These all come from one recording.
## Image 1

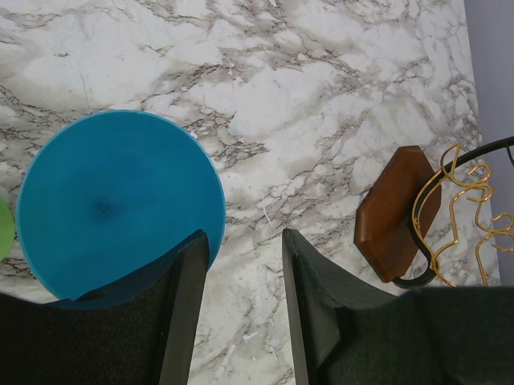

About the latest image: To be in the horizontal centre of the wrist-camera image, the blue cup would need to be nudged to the right.
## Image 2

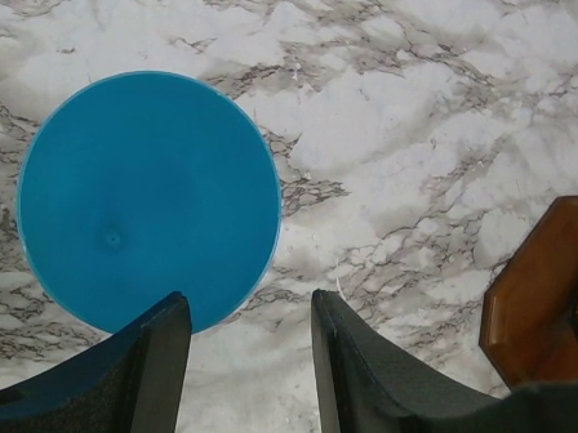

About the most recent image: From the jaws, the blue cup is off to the left as seen in the photo.
